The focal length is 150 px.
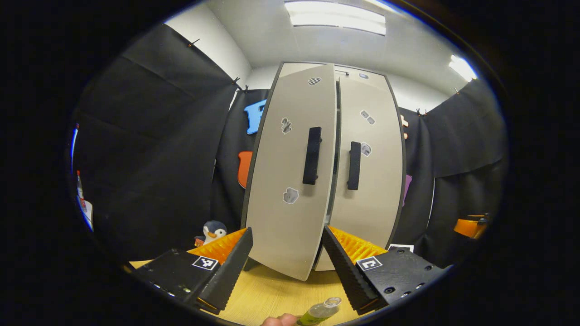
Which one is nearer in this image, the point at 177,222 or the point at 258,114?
the point at 177,222

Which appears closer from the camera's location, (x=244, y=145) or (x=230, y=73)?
(x=244, y=145)

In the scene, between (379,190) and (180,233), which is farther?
(180,233)

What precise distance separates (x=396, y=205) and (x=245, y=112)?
122.6cm

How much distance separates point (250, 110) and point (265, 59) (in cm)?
119.1

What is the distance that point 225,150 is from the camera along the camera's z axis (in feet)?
3.367

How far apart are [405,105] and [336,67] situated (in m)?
1.157

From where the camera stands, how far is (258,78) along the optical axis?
155.2 cm

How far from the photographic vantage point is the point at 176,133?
2.048 feet

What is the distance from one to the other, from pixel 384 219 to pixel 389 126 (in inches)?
13.20

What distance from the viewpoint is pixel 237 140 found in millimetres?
1049

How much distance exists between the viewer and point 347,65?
512 millimetres

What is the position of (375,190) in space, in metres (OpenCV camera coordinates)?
(0.245, 0.082, 0.352)

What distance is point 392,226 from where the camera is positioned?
33.4 centimetres

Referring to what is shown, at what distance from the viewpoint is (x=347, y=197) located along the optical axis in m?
0.352

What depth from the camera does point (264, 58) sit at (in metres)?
1.435

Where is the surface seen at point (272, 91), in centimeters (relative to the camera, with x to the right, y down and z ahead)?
(-6.8, -33.7, 50.8)

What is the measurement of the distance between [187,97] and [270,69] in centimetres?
142.8

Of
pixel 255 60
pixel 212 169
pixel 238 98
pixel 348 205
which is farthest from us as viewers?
pixel 255 60

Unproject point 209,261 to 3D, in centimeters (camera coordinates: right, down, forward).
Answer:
(-5.4, 7.4, 6.6)

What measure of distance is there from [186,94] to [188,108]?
0.111 meters

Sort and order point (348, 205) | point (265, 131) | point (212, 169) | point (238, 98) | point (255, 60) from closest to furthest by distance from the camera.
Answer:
point (348, 205) < point (265, 131) < point (212, 169) < point (238, 98) < point (255, 60)

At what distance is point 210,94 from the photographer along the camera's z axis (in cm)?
80.8
